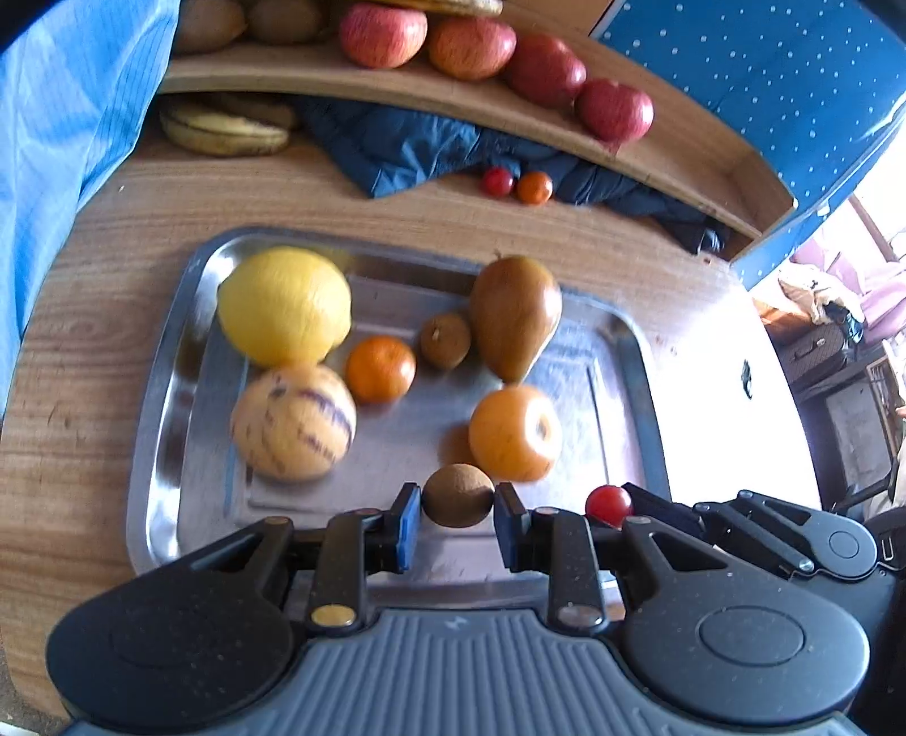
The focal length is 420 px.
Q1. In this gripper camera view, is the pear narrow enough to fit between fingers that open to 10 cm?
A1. Yep

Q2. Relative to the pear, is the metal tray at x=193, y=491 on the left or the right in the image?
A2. Left

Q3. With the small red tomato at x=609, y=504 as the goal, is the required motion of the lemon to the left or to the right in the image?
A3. Right

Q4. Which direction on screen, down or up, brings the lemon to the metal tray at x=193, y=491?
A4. Down

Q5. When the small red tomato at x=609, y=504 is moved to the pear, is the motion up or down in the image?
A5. Up

